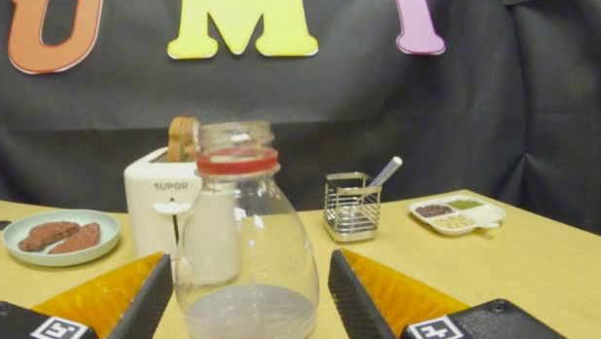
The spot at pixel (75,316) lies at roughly 75mm from the camera.
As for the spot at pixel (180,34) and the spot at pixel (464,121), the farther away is the spot at pixel (464,121).
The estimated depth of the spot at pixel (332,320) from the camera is 264mm.
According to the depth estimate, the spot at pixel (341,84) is 676mm from the camera.
